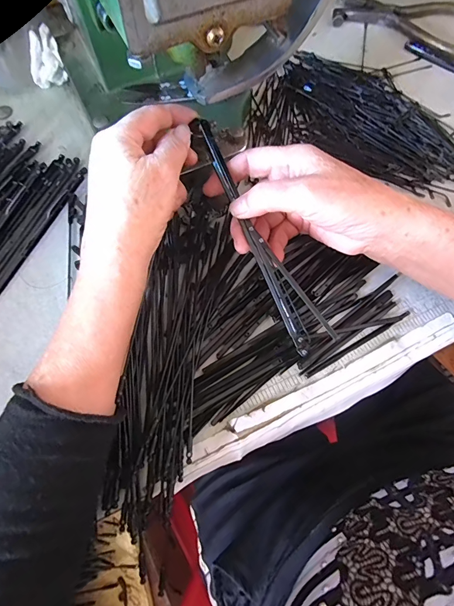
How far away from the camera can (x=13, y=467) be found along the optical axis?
0.577 feet

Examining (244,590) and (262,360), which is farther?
(244,590)

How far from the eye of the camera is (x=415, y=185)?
32.3 centimetres

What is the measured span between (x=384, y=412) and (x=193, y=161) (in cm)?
35.1

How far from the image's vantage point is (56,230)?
1.021ft

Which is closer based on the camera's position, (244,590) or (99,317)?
(99,317)

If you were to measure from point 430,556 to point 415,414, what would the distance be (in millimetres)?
239

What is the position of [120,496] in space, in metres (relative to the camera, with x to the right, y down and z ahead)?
(-0.070, 0.126, 0.236)

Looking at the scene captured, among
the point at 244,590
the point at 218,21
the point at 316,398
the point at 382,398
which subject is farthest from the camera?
the point at 382,398

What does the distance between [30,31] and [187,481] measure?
42.3 cm

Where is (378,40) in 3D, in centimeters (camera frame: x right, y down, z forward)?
(16.7, -29.0, 38.6)

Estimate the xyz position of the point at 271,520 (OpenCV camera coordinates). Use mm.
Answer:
(42, 204, 338)

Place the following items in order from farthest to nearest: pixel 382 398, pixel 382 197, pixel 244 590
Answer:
pixel 382 398 > pixel 244 590 > pixel 382 197

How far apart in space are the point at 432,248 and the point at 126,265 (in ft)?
0.64

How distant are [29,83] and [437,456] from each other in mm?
573

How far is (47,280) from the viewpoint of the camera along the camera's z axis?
0.29 m

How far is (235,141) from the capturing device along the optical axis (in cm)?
29.6

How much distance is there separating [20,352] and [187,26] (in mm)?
246

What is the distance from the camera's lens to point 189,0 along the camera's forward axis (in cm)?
15.8

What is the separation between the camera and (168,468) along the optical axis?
23.2 centimetres

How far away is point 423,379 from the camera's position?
1.436 ft

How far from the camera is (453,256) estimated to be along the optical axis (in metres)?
0.23

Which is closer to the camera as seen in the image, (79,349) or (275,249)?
(79,349)
